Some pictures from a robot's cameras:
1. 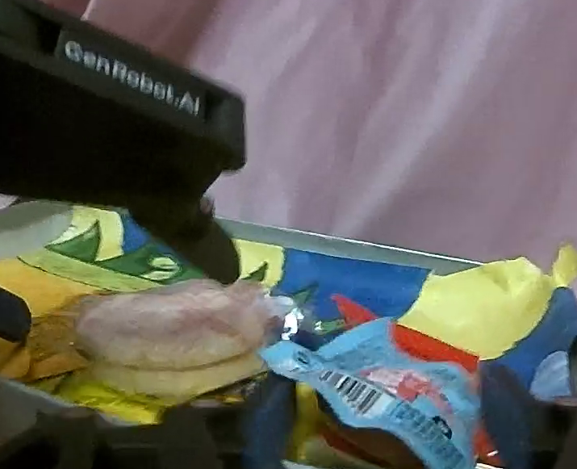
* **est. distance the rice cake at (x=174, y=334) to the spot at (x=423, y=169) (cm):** 27.2
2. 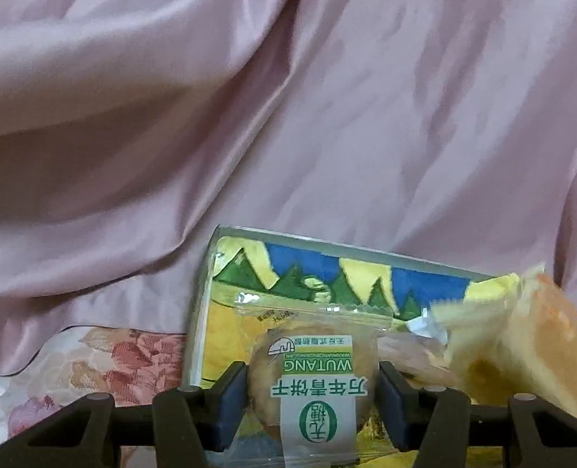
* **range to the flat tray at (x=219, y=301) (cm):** 31.4
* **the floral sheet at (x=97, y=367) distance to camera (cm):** 21.6
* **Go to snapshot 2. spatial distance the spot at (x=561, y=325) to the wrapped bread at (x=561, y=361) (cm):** 1.5
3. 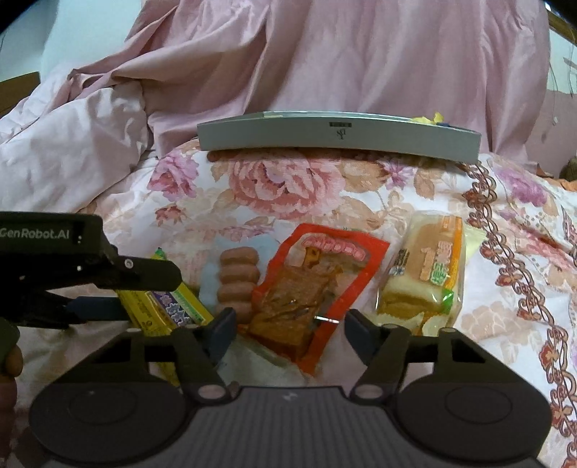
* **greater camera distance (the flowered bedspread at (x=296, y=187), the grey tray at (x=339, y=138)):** flowered bedspread
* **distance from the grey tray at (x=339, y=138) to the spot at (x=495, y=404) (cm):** 28.1
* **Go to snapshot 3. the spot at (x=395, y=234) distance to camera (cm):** 26.2
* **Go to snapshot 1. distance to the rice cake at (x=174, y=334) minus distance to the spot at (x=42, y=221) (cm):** -19.7
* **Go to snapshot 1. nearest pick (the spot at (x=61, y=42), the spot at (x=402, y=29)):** spot at (x=61, y=42)
